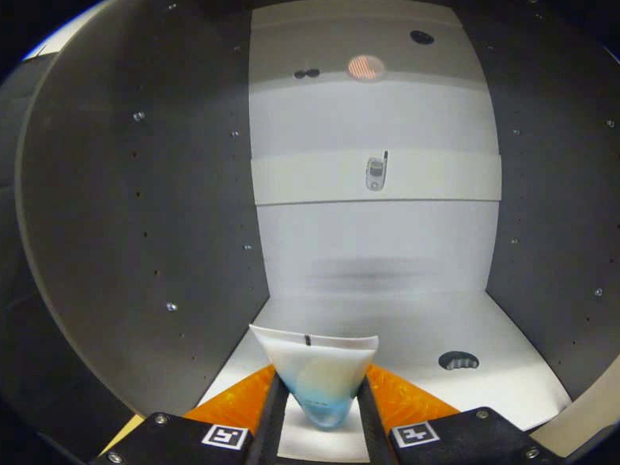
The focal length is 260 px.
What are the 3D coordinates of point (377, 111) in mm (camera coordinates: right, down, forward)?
(84, -183, 294)

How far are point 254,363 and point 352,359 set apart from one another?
19.2cm

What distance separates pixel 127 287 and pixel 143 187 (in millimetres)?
77

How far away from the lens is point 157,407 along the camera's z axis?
12.0 cm

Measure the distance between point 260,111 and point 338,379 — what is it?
0.358 meters

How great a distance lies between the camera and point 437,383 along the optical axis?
173mm

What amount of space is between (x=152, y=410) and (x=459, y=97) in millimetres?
499

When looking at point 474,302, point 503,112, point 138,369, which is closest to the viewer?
point 138,369

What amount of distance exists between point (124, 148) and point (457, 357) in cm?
34.9

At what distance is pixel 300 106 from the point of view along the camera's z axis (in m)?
0.310

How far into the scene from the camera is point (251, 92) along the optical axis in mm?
316

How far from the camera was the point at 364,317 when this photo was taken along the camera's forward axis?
0.305m

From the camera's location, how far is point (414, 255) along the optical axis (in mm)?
329

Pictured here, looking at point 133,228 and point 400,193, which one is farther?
point 400,193

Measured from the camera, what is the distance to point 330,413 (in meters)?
0.113

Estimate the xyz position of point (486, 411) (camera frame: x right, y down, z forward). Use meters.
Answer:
(0.062, 0.071, 0.053)

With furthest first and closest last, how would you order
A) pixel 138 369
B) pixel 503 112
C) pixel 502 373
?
1. pixel 503 112
2. pixel 502 373
3. pixel 138 369

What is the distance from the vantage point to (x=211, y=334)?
21.7 centimetres

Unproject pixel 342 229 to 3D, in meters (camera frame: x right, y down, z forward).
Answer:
(0.043, -0.004, 0.339)

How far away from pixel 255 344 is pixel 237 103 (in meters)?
0.338

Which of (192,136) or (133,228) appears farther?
(192,136)

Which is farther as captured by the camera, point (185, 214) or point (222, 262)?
point (222, 262)

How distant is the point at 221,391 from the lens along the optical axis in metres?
0.188
